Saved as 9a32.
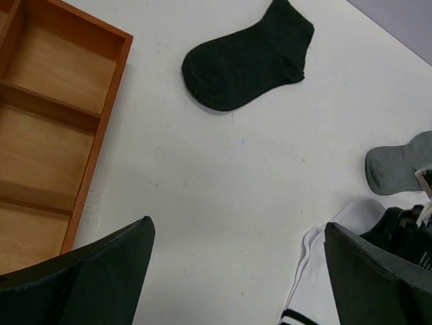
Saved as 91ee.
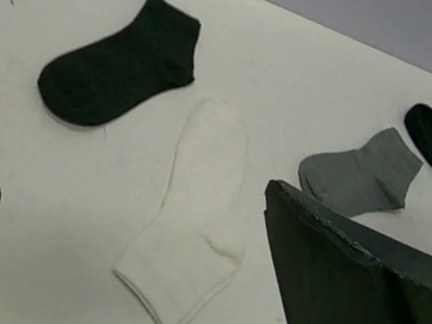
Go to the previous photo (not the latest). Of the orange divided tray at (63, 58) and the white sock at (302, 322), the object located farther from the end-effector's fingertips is the white sock.
